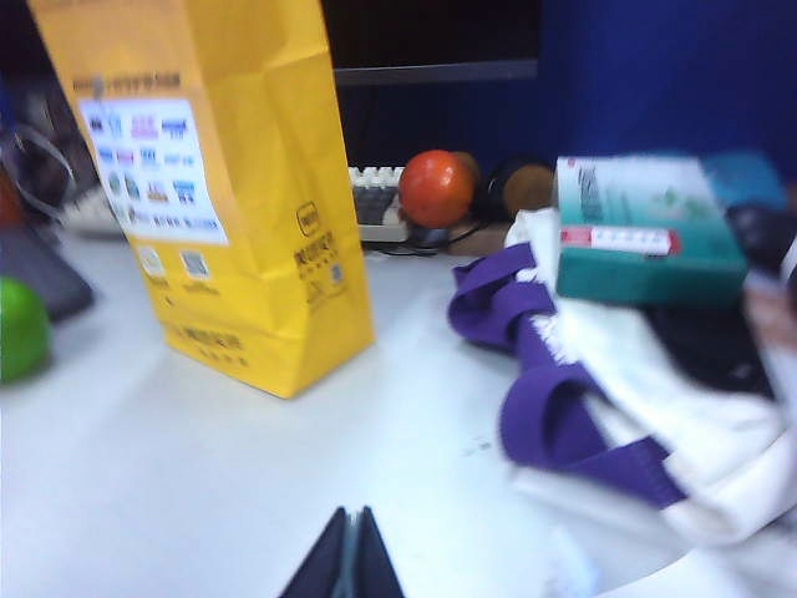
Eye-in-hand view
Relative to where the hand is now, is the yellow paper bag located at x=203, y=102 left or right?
Left, no doubt.
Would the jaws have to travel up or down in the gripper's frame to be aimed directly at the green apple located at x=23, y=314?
It's down.
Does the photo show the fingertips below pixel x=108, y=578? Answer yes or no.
No.
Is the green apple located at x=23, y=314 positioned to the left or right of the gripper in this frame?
Pretty sure it's left.
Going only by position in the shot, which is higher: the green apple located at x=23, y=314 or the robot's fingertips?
The green apple located at x=23, y=314 is higher in the shot.
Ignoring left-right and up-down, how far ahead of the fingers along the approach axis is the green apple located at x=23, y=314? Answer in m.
Approx. 0.290 m.
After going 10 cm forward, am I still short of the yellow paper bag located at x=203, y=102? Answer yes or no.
Yes.
